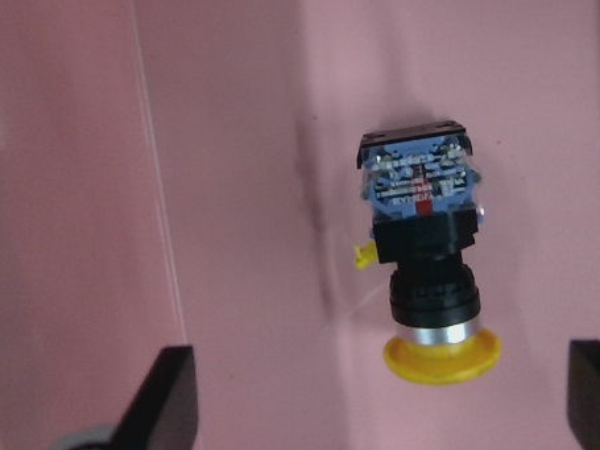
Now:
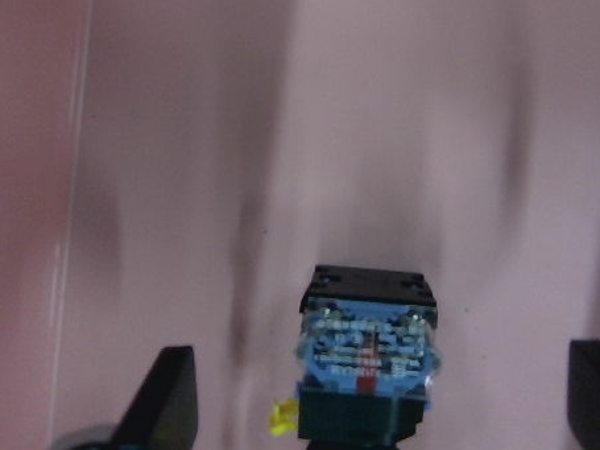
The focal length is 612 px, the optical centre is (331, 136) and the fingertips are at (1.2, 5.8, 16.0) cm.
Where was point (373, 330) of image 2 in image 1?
[419, 162]
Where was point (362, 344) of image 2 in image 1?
[413, 175]
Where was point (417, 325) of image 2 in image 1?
[454, 150]
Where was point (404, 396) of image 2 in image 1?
[457, 210]
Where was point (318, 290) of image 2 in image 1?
[368, 143]
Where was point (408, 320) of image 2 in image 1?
[446, 148]
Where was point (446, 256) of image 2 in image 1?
[471, 104]
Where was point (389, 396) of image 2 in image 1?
[445, 213]
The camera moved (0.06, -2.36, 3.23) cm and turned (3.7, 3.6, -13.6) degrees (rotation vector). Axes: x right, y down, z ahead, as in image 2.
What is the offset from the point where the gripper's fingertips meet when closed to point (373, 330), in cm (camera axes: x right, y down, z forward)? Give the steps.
Same point in image 1: (419, 162)
Lens distortion: small
Corrected for the turn = (419, 162) rotated by (-3.7, -3.6, 13.6) degrees = (368, 217)
Disparity in y = 217 − 330 = -113 px
Pixels from centre = 217 − 136 = 81 px
Depth = (focal length × move down − pixels from centre × move ahead) / disparity = (612 × (-2.36) − 81 × 3.23) / (-113) = (-1444.32 − 261.63) / (-113) = -1705.95 / (-113) = 15.1 cm
Right of the camera = (x − centre x) × depth / focal length = (373 − 331) × 15.1 / 612 = 1.0 cm
Down from the camera = (y − centre y) × depth / focal length = (330 − 136) × 15.1 / 612 = 4.8 cm
From the fingertips = (right, down, depth) − fingertips = (1.0, 4.8, 15.1) − (1.2, 5.8, 16.0) = (-0.2, -1.0, -0.9) cm
Between the fingers? maybe
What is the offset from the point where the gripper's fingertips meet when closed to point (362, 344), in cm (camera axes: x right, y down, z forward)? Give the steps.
Same point in image 1: (413, 175)
Lens distortion: small
Corrected for the turn = (413, 175) rotated by (-3.7, -3.6, 13.6) degrees = (359, 228)
Disparity in y = 228 − 344 = -116 px
Pixels from centre = 228 − 136 = 92 px
Depth = (focal length × move down − pixels from centre × move ahead) / disparity = (612 × (-2.36) − 92 × 3.23) / (-116) = (-1444.32 − 297.16) / (-116) = -1741.48 / (-116) = 15.0 cm
Right of the camera = (x − centre x) × depth / focal length = (362 − 331) × 15.0 / 612 = 0.8 cm
Down from the camera = (y − centre y) × depth / focal length = (344 − 136) × 15.0 / 612 = 5.1 cm
From the fingertips = (right, down, depth) − fingertips = (0.8, 5.1, 15.0) − (1.2, 5.8, 16.0) = (-0.4, -0.7, -1.0) cm
Between the fingers? yes
